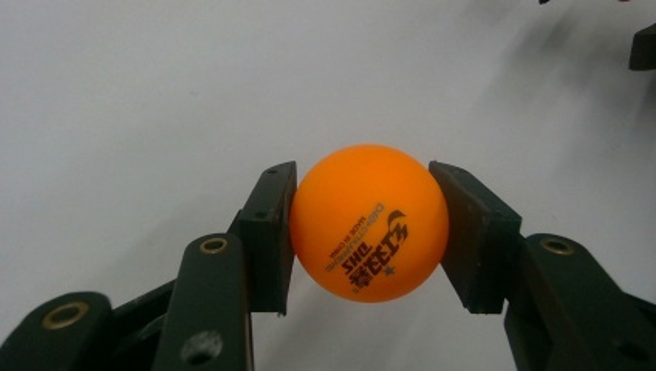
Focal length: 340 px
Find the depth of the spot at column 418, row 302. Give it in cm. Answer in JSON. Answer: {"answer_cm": 14.6}
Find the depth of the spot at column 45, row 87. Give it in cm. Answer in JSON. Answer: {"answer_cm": 16.6}
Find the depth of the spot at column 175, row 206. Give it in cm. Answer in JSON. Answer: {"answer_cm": 14.8}
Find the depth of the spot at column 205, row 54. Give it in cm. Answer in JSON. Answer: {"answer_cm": 19.2}
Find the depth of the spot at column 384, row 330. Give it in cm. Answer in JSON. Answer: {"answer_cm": 13.8}
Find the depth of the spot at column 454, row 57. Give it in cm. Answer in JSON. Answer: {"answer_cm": 22.7}
